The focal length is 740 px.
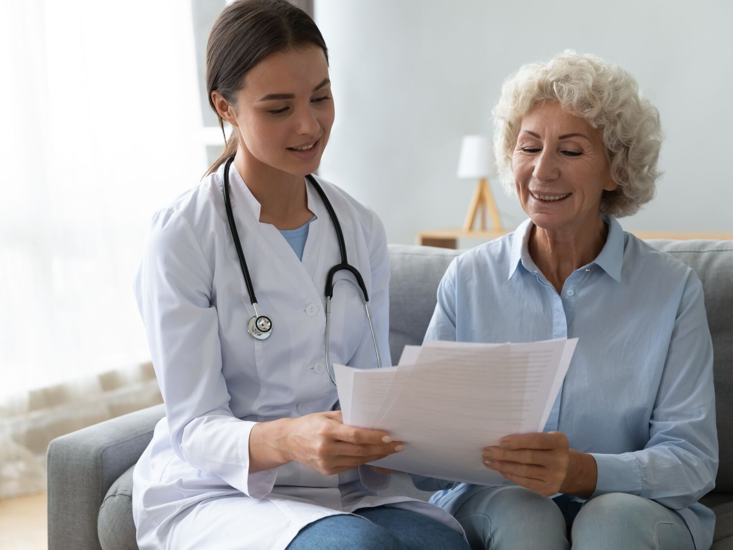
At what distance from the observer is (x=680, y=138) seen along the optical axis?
13.0ft

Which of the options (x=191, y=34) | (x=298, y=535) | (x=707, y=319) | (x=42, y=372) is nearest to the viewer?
(x=298, y=535)

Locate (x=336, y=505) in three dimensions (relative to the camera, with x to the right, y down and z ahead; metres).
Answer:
(-0.05, 0.39, 1.27)

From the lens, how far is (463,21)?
445 cm

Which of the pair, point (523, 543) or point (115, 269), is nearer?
point (523, 543)

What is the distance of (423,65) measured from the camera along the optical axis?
460 centimetres

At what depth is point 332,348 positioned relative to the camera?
136cm

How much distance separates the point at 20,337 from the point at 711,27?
11.8 ft

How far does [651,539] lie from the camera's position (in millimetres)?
1138

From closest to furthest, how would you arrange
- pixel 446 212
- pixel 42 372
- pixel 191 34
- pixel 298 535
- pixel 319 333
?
1. pixel 298 535
2. pixel 319 333
3. pixel 42 372
4. pixel 191 34
5. pixel 446 212

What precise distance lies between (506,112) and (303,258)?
0.53 meters

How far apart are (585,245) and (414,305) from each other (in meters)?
0.51

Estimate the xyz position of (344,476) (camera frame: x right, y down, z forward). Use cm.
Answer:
(-4, 36, 132)

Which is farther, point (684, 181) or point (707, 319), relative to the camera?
point (684, 181)

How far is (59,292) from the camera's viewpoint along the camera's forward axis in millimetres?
2923

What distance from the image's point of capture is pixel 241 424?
1.18 m

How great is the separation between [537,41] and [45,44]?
105 inches

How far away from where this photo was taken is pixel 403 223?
4816 millimetres

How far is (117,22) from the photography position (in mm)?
3091

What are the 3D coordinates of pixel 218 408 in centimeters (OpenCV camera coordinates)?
(-25, 22, 124)

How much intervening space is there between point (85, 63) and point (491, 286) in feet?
7.19

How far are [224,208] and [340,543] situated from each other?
612 millimetres

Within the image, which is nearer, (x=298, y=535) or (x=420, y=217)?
(x=298, y=535)
